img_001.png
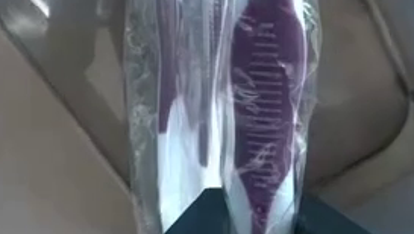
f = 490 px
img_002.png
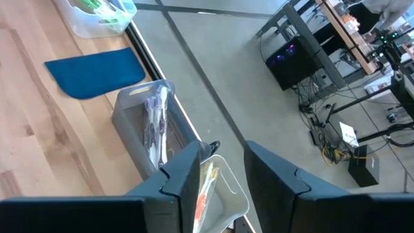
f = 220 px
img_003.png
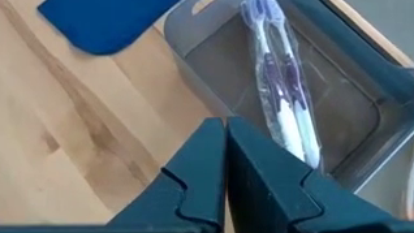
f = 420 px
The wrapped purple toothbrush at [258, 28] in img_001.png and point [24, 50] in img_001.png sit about 12.7 cm from each other.
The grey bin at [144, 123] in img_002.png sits 47.8 cm from the camera.
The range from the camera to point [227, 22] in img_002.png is 266.2 cm.
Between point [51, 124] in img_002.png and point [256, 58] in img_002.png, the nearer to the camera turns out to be point [51, 124] in img_002.png.
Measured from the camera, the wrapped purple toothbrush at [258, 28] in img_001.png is 8.6 cm away.
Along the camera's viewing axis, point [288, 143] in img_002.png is 228.2 cm out.
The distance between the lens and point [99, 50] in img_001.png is 18.8 cm.
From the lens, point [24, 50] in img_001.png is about 18.6 cm away.
